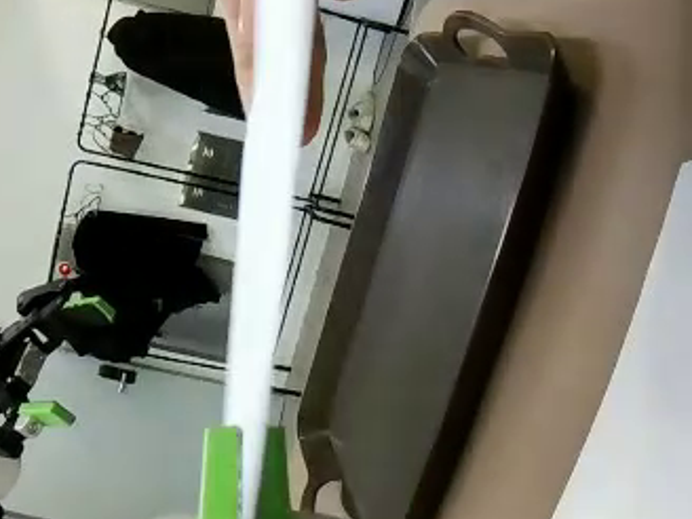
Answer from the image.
Query: What is the depth value of pixel <188, 408>?
Result: 15.1 feet
Query: Say the depth of pixel <659, 469>.
Result: 0.9 feet
Query: am i right that pixel <121, 70> is further from camera than pixel <596, 87>
Result: yes
Query: how far away is pixel <72, 254> from the camera in this shot
Result: 13.1 feet
Query: What distance separates pixel <614, 74> from the camera?
Result: 1.3 feet
